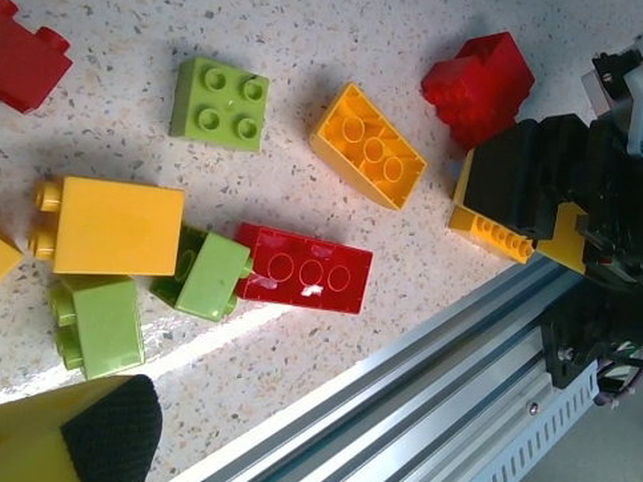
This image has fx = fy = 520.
Q: If the light green brick seen at (95,308) were in the middle of the frame, which direction, right or left, would the camera turn to put the green lego seen at (218,104) there instead?
A: Right.
Q: After a horizontal flip of the picture, would the green lego seen at (218,104) sit further to the right or left than the red lego seen at (17,64)?
A: Left.
Q: If you stood where the camera is, facing the same way, which way, left or right, would you turn your head to look straight at the red lego seen at (17,64)?
A: Left.
